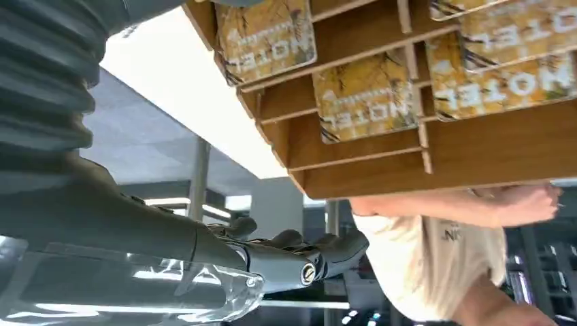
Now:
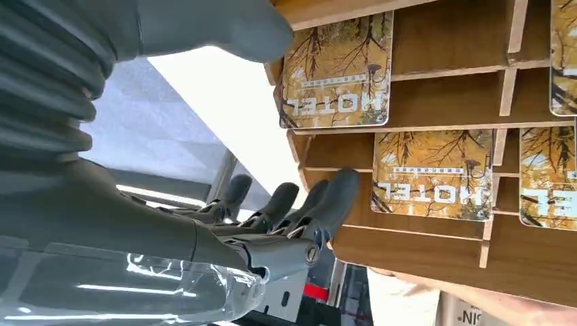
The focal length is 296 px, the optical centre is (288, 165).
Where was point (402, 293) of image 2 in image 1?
[388, 229]
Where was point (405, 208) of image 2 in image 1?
[349, 134]
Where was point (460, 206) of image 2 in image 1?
[392, 119]
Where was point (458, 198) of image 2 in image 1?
[389, 113]
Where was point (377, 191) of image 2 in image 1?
[324, 125]
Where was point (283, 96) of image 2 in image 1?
[224, 58]
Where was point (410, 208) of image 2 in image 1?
[354, 132]
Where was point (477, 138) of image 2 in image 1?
[395, 58]
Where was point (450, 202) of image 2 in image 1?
[384, 118]
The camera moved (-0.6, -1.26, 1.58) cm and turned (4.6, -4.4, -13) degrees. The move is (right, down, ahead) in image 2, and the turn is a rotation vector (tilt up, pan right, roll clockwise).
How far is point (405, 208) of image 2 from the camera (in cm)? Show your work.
In image 1: (349, 134)
Lens distortion: small
With the camera's turn undone = (349, 134) rotated by (-4.6, 4.4, 13) degrees = (376, 175)
Parallax in y = 175 - 208 = -33 px
Pixels from centre = 175 - 165 = 10 px
Depth = (focal length * move down - pixels from centre * move ahead) / parallax = (296 * (-1.26) - 10 * 1.58) / (-33) = (-372.96 - 15.8) / (-33) = -388.76 / (-33) = 11.8 cm
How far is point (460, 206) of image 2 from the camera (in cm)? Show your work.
In image 1: (392, 119)
Lens distortion: small
With the camera's turn undone = (392, 119) rotated by (-4.6, 4.4, 13) degrees = (423, 170)
Parallax in x = 423 - 460 = -37 px
Pixels from centre = 423 - 288 = 135 px
Depth = (focal length * move right - pixels from centre * move ahead) / parallax = (296 * (-0.6) - 135 * 1.58) / (-37) = (-177.6 - 213.3) / (-37) = -390.9 / (-37) = 10.6 cm
